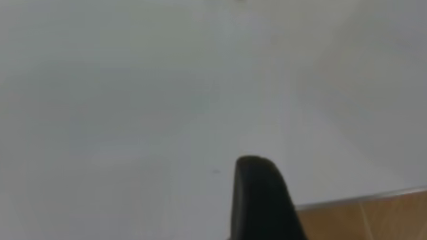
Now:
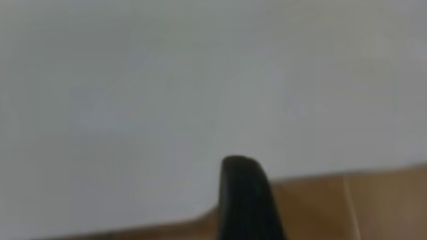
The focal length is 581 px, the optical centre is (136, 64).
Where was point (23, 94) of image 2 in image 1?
[30, 131]
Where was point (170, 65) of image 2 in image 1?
[176, 96]
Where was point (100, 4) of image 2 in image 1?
[104, 39]
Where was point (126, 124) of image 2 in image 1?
[134, 156]
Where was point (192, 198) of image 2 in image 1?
[205, 230]
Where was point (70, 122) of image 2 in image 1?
[78, 156]
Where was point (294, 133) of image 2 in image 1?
[306, 160]
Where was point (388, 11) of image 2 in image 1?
[392, 35]
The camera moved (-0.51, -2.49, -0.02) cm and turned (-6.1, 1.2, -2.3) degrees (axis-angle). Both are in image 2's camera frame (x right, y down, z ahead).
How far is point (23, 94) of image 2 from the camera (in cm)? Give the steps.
In image 1: (30, 131)
Lens distortion: small
With the camera's turn undone = (30, 131) rotated by (6.1, -1.2, 2.3) degrees = (17, 64)
Parallax in y = 64 − 94 = -30 px
Pixels from centre = 64 − 64 = 0 px
Depth = (focal length × move down − pixels from centre × move ahead) / parallax = (581 × (-2.49) − 0 × (-0.02)) / (-30) = (-1446.69 − 0) / (-30) = -1446.69 / (-30) = 48.2 cm
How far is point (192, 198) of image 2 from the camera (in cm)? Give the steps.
In image 1: (205, 230)
Lens distortion: small
With the camera's turn undone = (205, 230) rotated by (6.1, -1.2, 2.3) degrees = (186, 167)
Parallax in y = 167 − 198 = -31 px
Pixels from centre = 167 − 64 = 103 px
Depth = (focal length × move down − pixels from centre × move ahead) / parallax = (581 × (-2.49) − 103 × (-0.02)) / (-31) = (-1446.69 − (-2.06)) / (-31) = -1444.63 / (-31) = 46.6 cm
